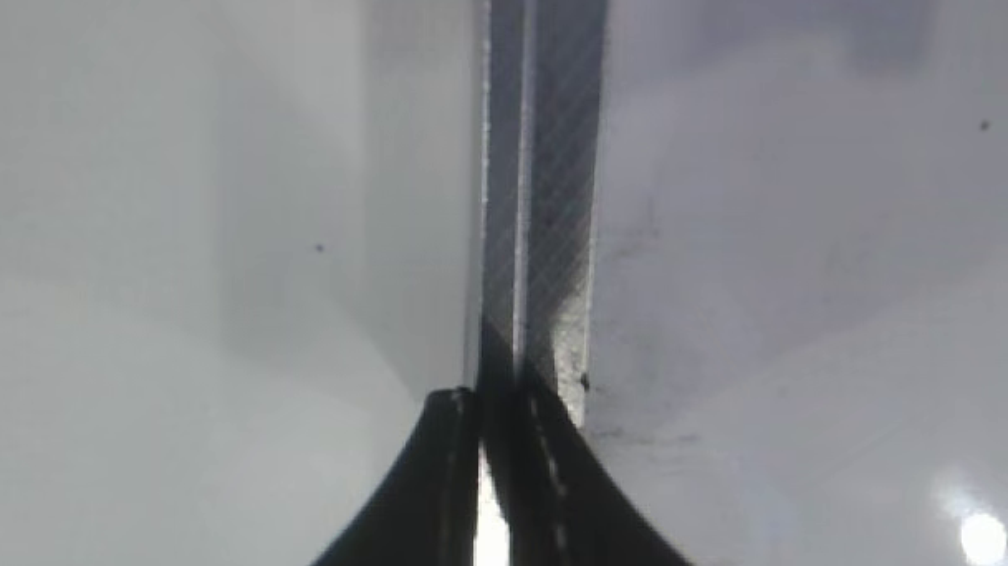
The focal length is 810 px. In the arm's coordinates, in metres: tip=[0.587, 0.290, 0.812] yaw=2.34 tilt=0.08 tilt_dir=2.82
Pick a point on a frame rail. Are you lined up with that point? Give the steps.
Frame rail: at (545, 199)
Where the gripper would land: (492, 446)
Offset right in the picture ≈ 0.007 m
Offset up in the picture ≈ 0.040 m
Picture right, in the arm's axes = (cos(yaw), sin(yaw)) = (cos(2.34), sin(2.34)) = (-0.696, 0.718)
Picture up, in the arm's axes = (-sin(yaw), cos(yaw)) = (-0.718, -0.696)
Move = offset right * picture right + offset up * picture up = 0.007 * (-0.696, 0.718) + 0.040 * (-0.718, -0.696) = (-0.034, -0.023) m
New position = tip + move = (0.587, 0.290) + (-0.034, -0.023) = (0.553, 0.267) m
Distance to move = sqrt((-0.034)^2 + (-0.023)^2) = 0.041 m
Lined up (within 0.02 m)? 0.041 >= 0.02, so no
